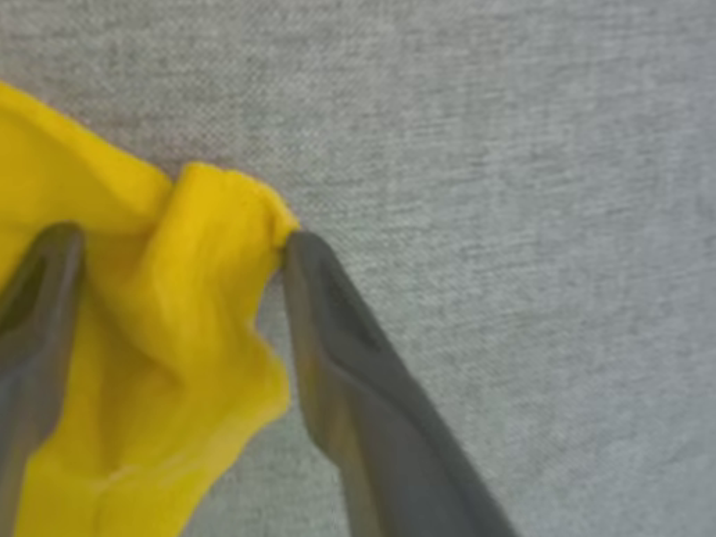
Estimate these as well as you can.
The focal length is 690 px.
- What's the camera's distance to the spot at (411, 174)?
- 0.11 meters
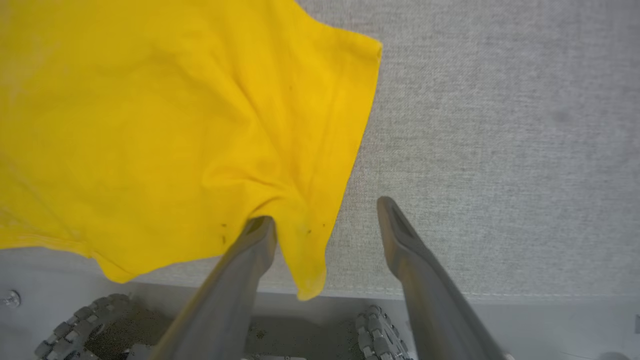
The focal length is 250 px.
- What's the camera's distance to the spot at (506, 125)?
- 0.11 meters
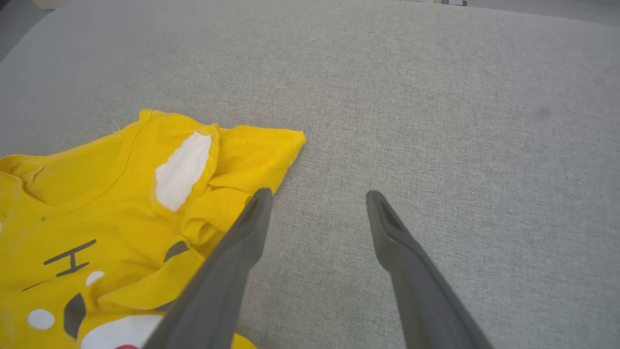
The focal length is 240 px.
- What's the camera's distance to the spot at (465, 163)?
- 0.19 meters
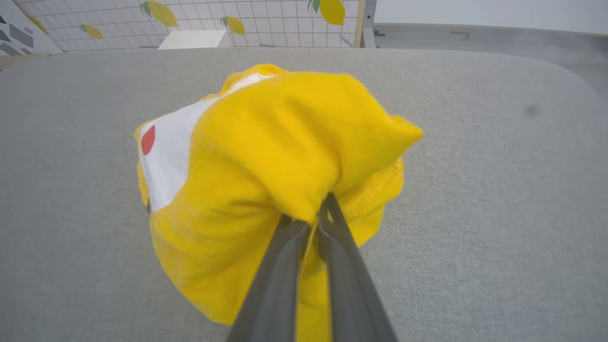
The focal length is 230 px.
- What's the camera's distance to the spot at (71, 147)?
- 0.26 meters
